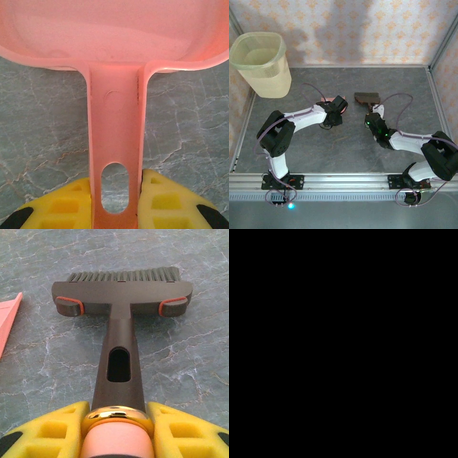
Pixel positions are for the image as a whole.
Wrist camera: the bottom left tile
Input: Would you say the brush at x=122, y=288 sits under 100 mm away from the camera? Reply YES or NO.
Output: NO
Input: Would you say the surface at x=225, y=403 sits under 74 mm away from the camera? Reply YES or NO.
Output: NO
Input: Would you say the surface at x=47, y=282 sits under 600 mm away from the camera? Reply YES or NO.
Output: YES
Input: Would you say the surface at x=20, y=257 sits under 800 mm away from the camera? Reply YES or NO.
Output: YES
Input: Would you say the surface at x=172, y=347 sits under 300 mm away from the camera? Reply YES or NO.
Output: YES
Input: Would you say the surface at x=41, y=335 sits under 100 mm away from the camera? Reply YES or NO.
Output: NO
